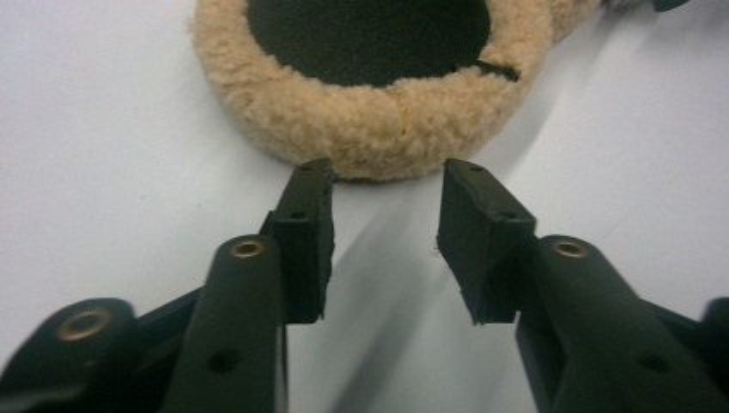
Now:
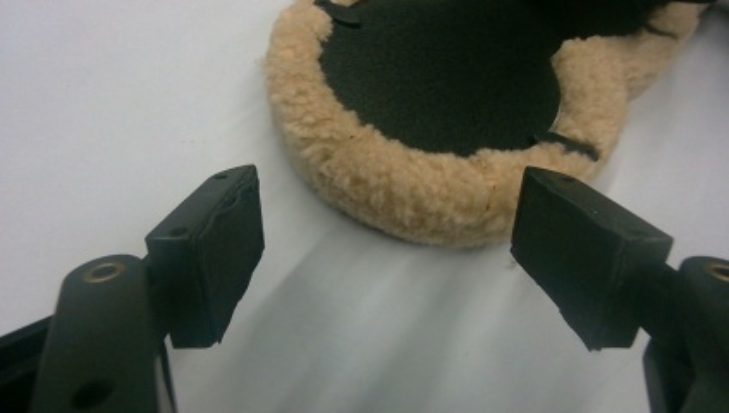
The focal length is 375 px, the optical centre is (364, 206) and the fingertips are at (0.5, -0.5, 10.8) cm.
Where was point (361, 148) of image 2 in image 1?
[278, 87]
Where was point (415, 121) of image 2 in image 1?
[336, 60]
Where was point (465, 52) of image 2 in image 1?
out of view
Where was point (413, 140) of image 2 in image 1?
[332, 77]
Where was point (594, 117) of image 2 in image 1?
[513, 41]
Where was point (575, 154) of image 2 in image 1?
[491, 75]
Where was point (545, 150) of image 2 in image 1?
[462, 74]
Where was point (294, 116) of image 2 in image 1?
[216, 65]
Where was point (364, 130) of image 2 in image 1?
[282, 72]
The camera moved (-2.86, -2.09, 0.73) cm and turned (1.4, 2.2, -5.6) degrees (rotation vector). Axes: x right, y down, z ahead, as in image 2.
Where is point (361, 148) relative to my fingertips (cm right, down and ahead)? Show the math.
Same point in image 1: (278, 87)
Lens distortion: small
Corrected for the turn = (278, 87) rotated by (-1.4, -2.2, 5.6) degrees = (275, 87)
Disparity in x = 275 − 361 = -86 px
Pixels from centre = 275 − 364 = -89 px
Depth = (focal length × move right − pixels from centre × move ahead) / disparity = (375 × (-2.86) − (-89) × 0.73) / (-86) = (-1072.5 − (-64.97)) / (-86) = -1007.53 / (-86) = 11.7 cm
Right of the camera = (x − centre x) × depth / focal length = (361 − 364) × 11.7 / 375 = -0.1 cm
Down from the camera = (y − centre y) × depth / focal length = (148 − 206) × 11.7 / 375 = -1.8 cm
Offset = (right, down, depth) − fingertips = (-0.1, -1.8, 11.7) − (0.5, -0.5, 10.8) = (-0.6, -1.3, 0.9) cm
Between the fingers? maybe
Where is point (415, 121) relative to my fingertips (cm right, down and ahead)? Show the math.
Same point in image 1: (336, 60)
Lens distortion: small
Corrected for the turn = (336, 60) rotated by (-1.4, -2.2, 5.6) degrees = (336, 67)
Disparity in x = 336 − 415 = -79 px
Pixels from centre = 336 − 364 = -28 px
Depth = (focal length × move right − pixels from centre × move ahead) / disparity = (375 × (-2.86) − (-28) × 0.73) / (-79) = (-1072.5 − (-20.44)) / (-79) = -1052.06 / (-79) = 13.3 cm
Right of the camera = (x − centre x) × depth / focal length = (415 − 364) × 13.3 / 375 = 1.8 cm
Down from the camera = (y − centre y) × depth / focal length = (121 − 206) × 13.3 / 375 = -3.0 cm
Offset = (right, down, depth) − fingertips = (1.8, -3.0, 13.3) − (0.5, -0.5, 10.8) = (1.3, -2.5, 2.5) cm
Between the fingers? no
